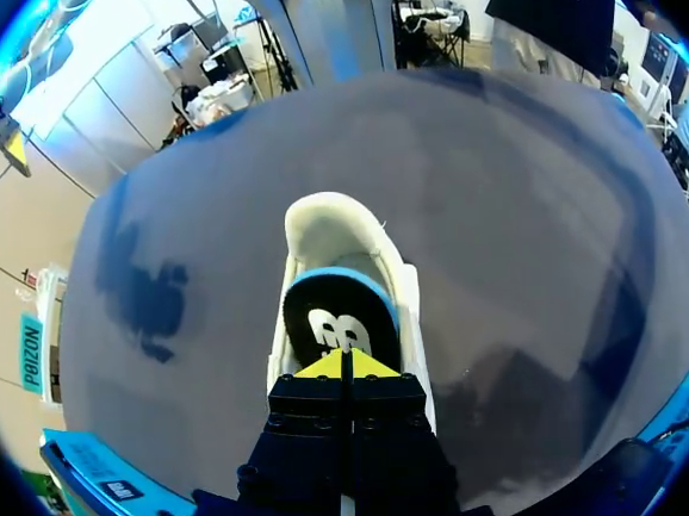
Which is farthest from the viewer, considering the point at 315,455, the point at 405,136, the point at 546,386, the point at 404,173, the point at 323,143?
the point at 323,143

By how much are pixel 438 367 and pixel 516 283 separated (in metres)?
0.104

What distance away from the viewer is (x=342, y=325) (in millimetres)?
118

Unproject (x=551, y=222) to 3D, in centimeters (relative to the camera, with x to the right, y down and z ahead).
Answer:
(21.9, -3.7, 19.9)

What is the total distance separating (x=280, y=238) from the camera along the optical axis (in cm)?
25.8

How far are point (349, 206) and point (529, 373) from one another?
203 millimetres

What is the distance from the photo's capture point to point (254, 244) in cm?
26.4

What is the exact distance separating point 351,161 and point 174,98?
8.711ft

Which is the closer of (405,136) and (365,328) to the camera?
(365,328)

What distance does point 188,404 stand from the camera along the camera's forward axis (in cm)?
20.6

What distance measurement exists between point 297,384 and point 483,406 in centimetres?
17.1

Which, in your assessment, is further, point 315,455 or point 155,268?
point 155,268

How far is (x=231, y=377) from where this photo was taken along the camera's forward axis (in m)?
0.211

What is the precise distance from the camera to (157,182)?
380 mm

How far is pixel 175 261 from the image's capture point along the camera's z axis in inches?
11.23

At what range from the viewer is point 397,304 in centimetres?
11.9

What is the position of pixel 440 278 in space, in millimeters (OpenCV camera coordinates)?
(83, 18, 207)

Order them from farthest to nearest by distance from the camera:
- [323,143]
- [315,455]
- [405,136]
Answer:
[323,143] → [405,136] → [315,455]

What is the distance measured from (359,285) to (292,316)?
0.123 feet

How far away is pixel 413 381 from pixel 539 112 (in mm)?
433

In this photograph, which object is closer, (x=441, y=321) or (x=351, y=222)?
(x=351, y=222)

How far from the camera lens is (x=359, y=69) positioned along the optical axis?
1.931 feet

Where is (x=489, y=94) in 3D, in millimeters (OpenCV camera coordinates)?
(230, -259, 289)
